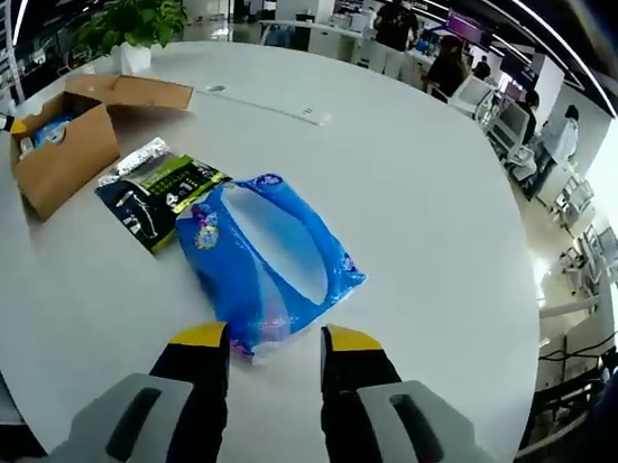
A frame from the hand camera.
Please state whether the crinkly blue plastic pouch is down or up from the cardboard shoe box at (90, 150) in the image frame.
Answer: down
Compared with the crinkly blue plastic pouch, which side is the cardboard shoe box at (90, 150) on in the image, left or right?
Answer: left
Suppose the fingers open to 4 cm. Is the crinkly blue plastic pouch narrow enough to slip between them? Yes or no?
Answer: No
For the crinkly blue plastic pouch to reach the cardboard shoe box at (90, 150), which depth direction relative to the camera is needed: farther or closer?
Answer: farther
